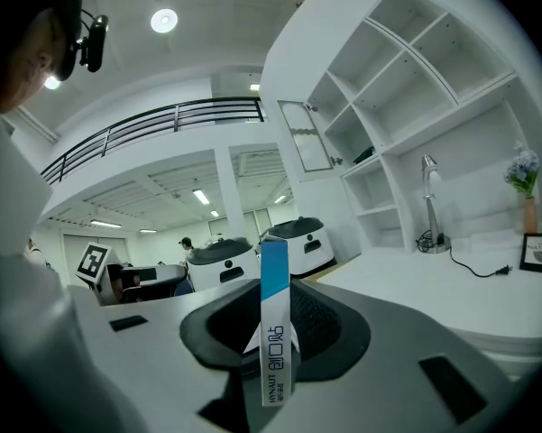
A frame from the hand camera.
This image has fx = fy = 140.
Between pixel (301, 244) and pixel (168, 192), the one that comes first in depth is pixel (301, 244).
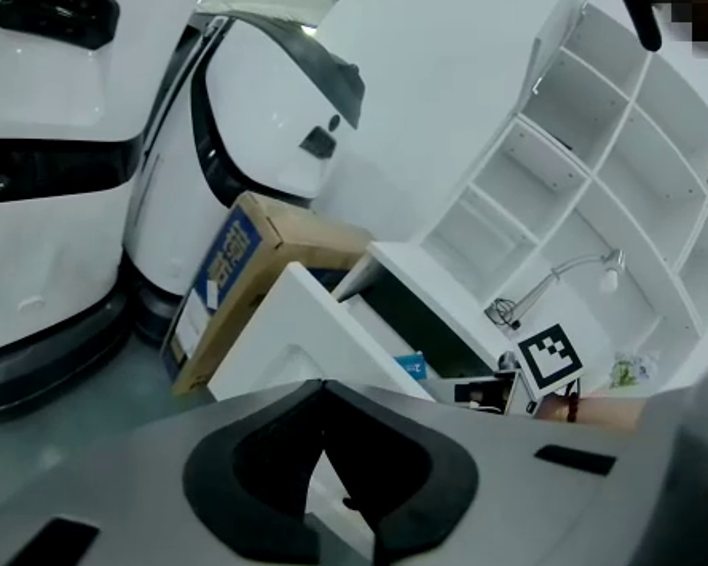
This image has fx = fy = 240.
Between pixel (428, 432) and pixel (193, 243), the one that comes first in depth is pixel (428, 432).
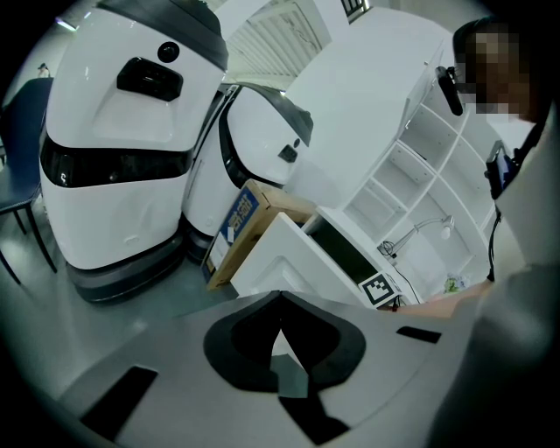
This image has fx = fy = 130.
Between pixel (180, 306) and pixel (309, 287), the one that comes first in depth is pixel (309, 287).
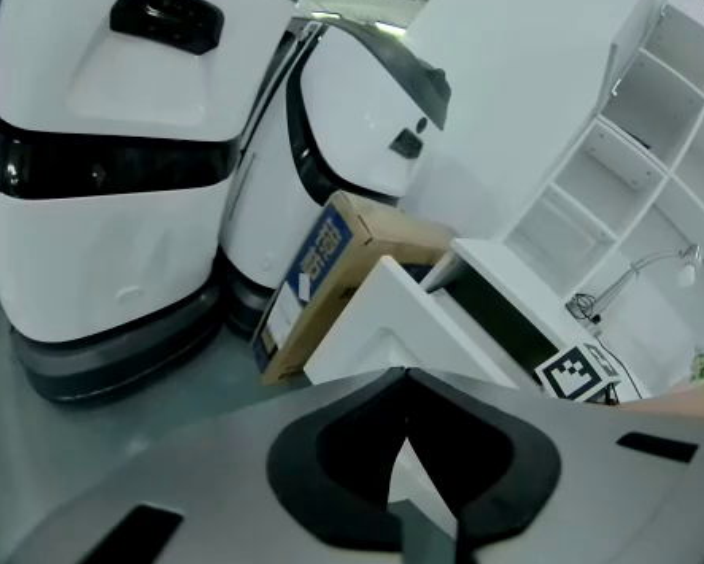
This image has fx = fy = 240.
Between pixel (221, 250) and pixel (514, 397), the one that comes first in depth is pixel (514, 397).
